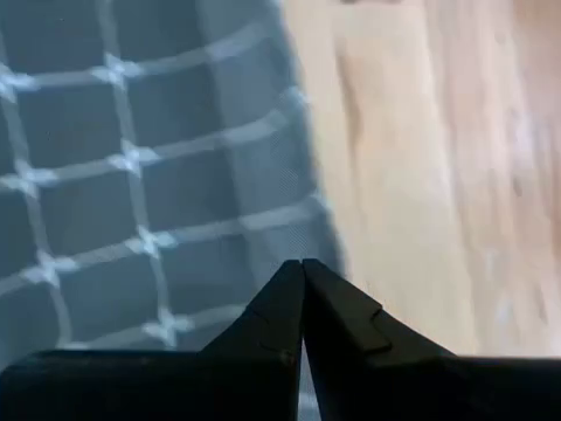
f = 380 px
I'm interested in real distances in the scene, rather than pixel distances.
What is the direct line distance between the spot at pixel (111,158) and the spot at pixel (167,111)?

29 millimetres

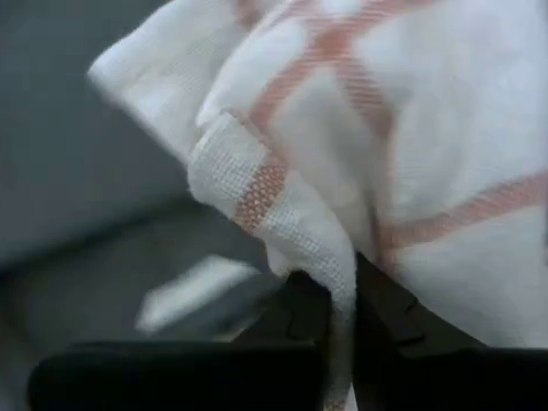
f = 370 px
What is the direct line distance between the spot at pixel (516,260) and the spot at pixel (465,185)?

26 millimetres

